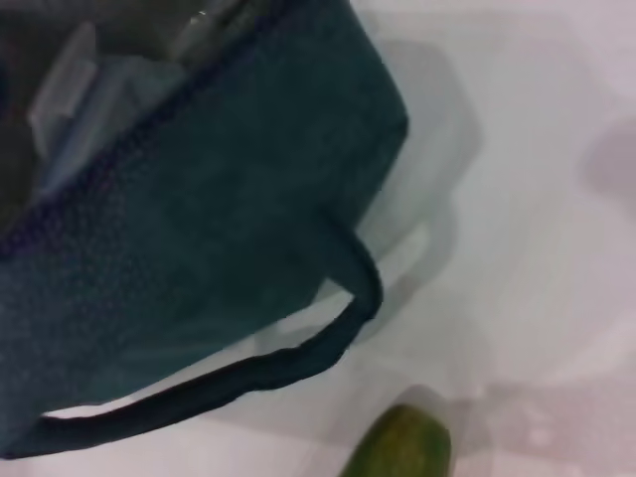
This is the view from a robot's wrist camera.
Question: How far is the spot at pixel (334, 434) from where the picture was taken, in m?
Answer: 0.347 m

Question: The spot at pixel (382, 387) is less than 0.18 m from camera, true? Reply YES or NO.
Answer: NO

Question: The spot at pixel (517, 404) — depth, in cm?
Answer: 31.0 cm

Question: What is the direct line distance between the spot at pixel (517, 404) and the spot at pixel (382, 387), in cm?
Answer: 7.1 cm

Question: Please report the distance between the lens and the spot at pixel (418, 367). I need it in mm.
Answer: 326 mm

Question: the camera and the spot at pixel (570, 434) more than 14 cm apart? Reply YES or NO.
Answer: YES

